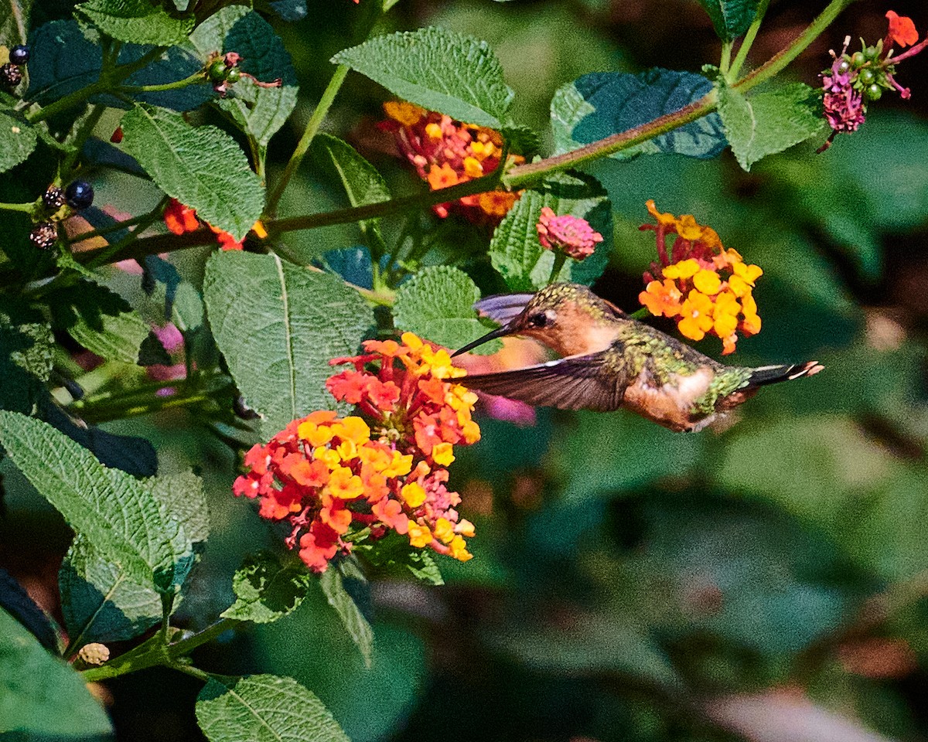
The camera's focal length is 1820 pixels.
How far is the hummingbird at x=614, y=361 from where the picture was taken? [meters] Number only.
0.361
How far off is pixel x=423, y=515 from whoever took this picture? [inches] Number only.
11.9
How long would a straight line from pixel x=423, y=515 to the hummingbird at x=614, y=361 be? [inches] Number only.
2.9
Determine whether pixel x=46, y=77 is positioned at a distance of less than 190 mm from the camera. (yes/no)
no
